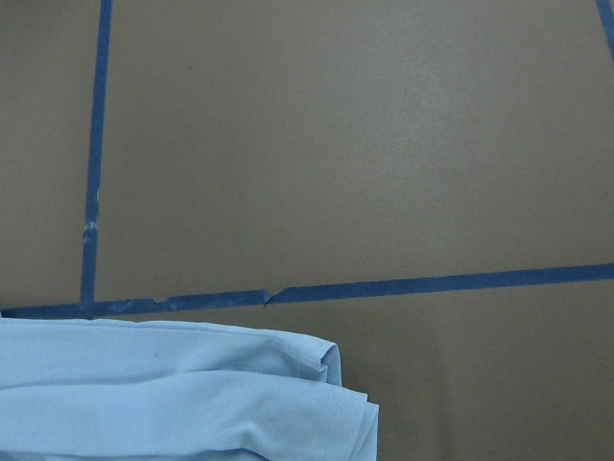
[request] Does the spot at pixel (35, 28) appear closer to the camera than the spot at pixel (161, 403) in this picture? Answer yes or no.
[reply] No.
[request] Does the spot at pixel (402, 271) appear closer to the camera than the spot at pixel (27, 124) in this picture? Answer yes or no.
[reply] Yes.
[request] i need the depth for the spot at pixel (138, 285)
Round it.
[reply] Approx. 31 centimeters.
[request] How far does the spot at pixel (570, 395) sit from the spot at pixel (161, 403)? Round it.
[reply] Approx. 25 centimeters.
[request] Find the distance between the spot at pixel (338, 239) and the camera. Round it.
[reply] Approx. 31 centimeters.
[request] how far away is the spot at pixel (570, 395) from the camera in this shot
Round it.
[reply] Approx. 27 centimeters.
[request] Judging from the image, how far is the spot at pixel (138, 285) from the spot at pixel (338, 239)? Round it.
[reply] Approx. 14 centimeters.
